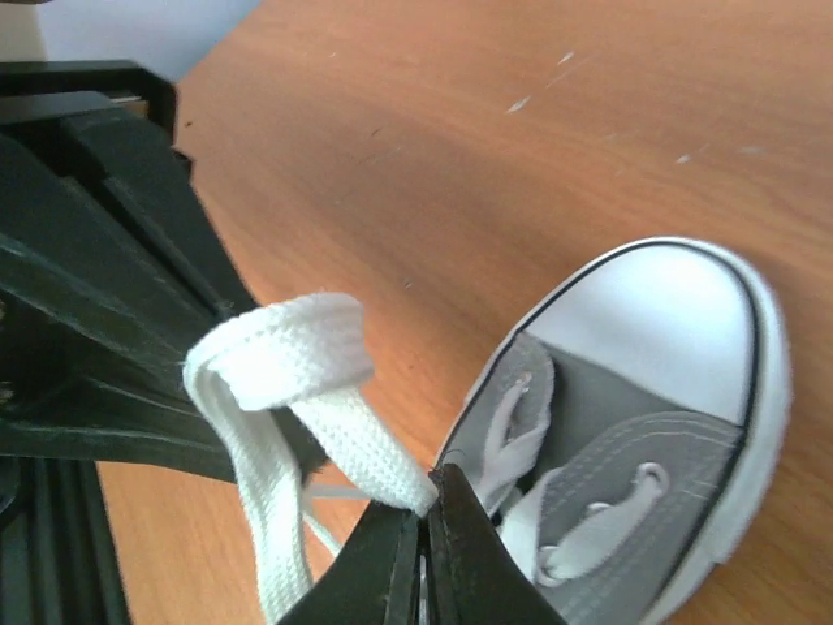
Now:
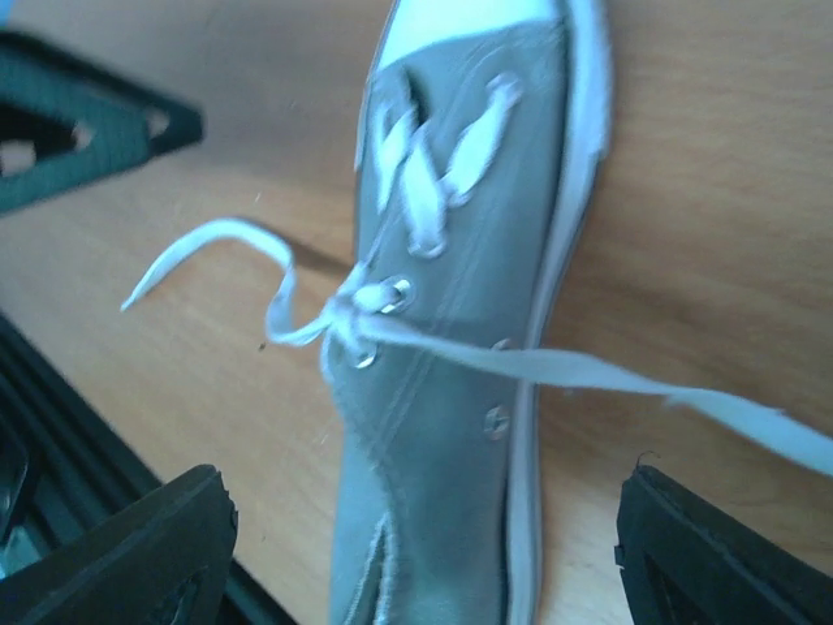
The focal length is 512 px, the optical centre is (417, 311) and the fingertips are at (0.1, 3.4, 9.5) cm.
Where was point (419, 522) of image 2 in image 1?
out of view
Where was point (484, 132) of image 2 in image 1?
[610, 532]
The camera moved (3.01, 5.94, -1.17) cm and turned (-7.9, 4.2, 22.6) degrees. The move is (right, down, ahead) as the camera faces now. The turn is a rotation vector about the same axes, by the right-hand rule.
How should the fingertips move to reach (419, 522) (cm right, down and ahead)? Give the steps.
In image 1: out of view, so can't triangulate
Depth by eye ≈ 13.5 cm
Right of the camera = (x - centre x) * depth / focal length = (419 - 417) * 13.5 / 512 = 0.1 cm
Down from the camera = (y - centre y) * depth / focal length = (522 - 311) * 13.5 / 512 = 5.6 cm
Offset = (right, down, depth) - fingertips = (0.1, 5.6, 13.5) - (0.1, 3.4, 9.5) = (0.0, 2.2, 4.0) cm
Is that point where the fingertips would close? no
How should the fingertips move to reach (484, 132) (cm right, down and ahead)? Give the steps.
In image 1: (610, 532)
Lens distortion: small
With the camera's turn undone = (610, 532) rotated by (7.9, -4.2, -22.6) degrees = (615, 373)
Shift in y = 373 - 132 = 241 px
Pixels from centre = 373 - 311 = 62 px
Depth = (focal length * move down - pixels from centre * move ahead) / shift = (512 * 5.94 - 62 * (-1.17)) / 241 = (3041.28 - (-72.54)) / 241 = 3113.82 / 241 = 12.9 cm
Right of the camera = (x - centre x) * depth / focal length = (484 - 417) * 12.9 / 512 = 1.7 cm
Down from the camera = (y - centre y) * depth / focal length = (132 - 311) * 12.9 / 512 = -4.5 cm
Offset = (right, down, depth) - fingertips = (1.7, -4.5, 12.9) - (0.1, 3.4, 9.5) = (1.6, -7.9, 3.4) cm
Is that point where the fingertips would close? no
